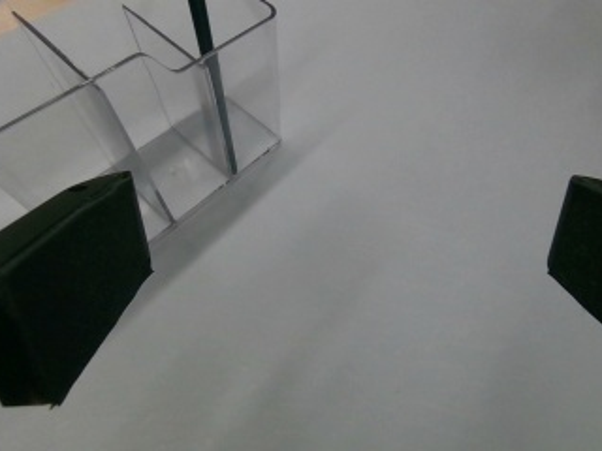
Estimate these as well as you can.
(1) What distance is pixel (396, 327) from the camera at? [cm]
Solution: Roughly 19.6 centimetres
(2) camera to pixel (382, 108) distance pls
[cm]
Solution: Roughly 26.8 centimetres
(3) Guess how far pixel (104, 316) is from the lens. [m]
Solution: Roughly 0.076 metres
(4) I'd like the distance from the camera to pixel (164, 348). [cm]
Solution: Roughly 19.3 centimetres
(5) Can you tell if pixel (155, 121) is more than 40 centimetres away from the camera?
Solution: No
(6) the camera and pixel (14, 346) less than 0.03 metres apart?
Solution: No
